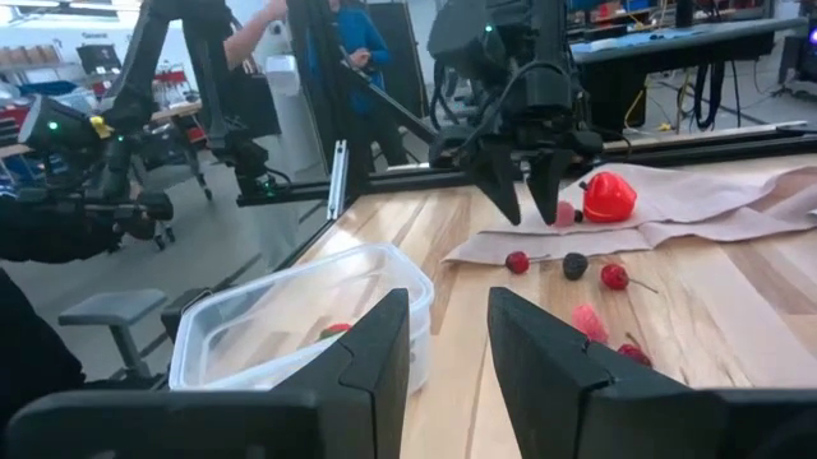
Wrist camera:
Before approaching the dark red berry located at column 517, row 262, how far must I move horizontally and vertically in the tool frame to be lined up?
Right by 10.3 cm, down by 12.8 cm.

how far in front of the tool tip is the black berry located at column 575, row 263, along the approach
27.9 cm.

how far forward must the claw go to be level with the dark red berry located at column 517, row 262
30.2 cm.

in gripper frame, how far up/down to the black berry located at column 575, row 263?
Down by 11.9 cm.

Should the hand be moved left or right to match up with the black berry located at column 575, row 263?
Right.

